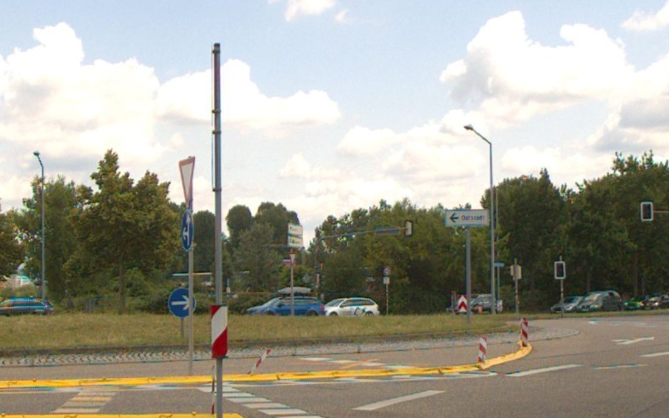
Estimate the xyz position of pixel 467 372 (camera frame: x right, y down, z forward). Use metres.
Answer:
(2.14, 2.51, 21.54)

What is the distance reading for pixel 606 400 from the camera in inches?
677

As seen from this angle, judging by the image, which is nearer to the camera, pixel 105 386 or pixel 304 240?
pixel 105 386

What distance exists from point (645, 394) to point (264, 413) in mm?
5772

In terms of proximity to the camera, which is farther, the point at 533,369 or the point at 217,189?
the point at 533,369

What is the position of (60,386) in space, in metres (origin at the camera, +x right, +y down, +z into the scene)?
(-3.85, 2.37, 18.68)

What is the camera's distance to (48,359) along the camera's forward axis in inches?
911

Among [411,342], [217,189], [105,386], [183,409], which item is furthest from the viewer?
[411,342]

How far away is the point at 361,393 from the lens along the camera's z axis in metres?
17.8

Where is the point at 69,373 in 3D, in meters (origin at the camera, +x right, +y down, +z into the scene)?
(-4.20, 2.49, 21.11)

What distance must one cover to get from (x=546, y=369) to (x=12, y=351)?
9.63 metres

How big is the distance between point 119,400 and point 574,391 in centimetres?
621

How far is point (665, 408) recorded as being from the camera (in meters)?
16.4

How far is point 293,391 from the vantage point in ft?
59.4

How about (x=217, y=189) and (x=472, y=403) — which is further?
(x=472, y=403)

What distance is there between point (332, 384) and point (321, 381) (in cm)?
78

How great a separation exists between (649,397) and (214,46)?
320 inches

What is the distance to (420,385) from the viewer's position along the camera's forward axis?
19.2 m

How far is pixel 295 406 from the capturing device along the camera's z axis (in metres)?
16.0

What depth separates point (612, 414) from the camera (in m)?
15.7

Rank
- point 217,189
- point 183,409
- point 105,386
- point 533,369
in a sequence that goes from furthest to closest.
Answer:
point 533,369
point 105,386
point 183,409
point 217,189

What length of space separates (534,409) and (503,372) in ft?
17.5

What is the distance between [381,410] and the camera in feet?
51.3
